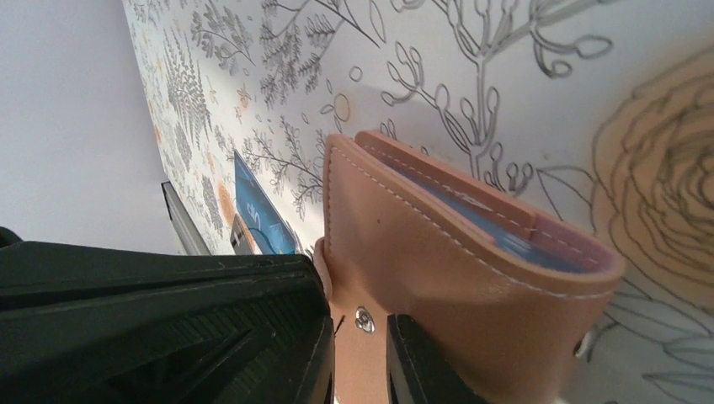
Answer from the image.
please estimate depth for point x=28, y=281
About 0.080 metres.
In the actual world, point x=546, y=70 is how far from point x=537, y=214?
About 0.026 metres.
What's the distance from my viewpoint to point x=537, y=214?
About 0.070 metres.
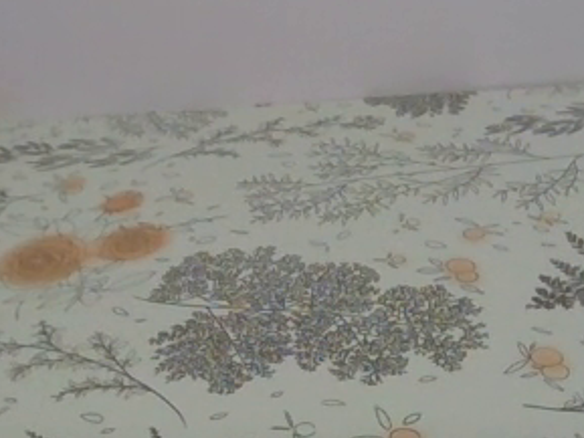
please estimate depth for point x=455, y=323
About 0.318 metres.
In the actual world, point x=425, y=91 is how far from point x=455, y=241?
About 0.151 metres.
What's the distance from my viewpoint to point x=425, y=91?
About 0.494 metres.
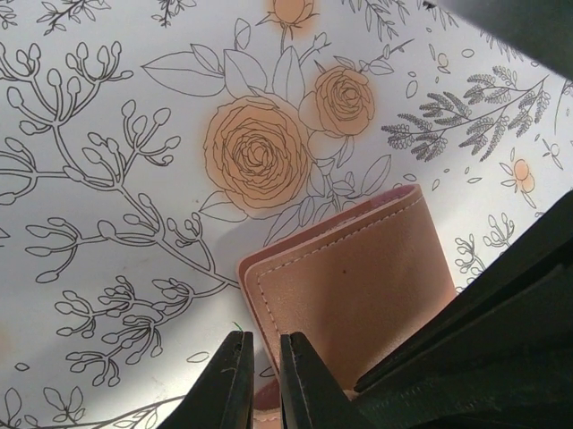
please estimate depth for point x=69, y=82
About 0.103 metres.
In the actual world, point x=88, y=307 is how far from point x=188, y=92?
About 0.070 metres.
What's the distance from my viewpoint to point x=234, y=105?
About 0.126 metres.
